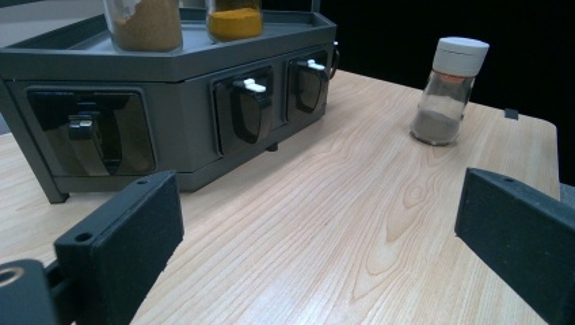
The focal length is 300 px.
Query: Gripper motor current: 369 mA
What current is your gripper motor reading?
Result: The gripper motor current reads 369 mA.
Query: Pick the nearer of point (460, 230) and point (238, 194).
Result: point (460, 230)
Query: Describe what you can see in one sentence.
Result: Between two dark gripper fingers, a light wood-grain table holds a dark grey rack with small drawers and jars on top, and a white-lidded jar stands apart on the right.
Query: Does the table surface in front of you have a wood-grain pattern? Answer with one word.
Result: Yes
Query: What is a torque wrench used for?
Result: Tightening bolts to a set torque
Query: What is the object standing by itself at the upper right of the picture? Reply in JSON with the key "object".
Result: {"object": "glass shaker jar with a white lid"}
